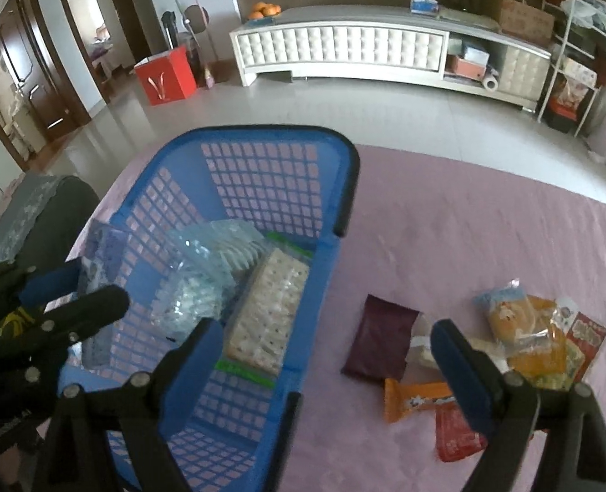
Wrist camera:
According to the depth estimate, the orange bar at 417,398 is 6.8 inches from the camera.
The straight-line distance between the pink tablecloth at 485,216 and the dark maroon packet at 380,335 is 7.5 inches.
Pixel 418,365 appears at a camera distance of 8.1 inches.
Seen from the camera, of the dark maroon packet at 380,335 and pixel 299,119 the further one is pixel 299,119.
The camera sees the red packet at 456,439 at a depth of 6.5 inches.
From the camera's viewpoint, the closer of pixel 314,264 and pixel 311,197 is pixel 314,264.
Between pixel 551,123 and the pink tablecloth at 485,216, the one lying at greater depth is pixel 551,123.
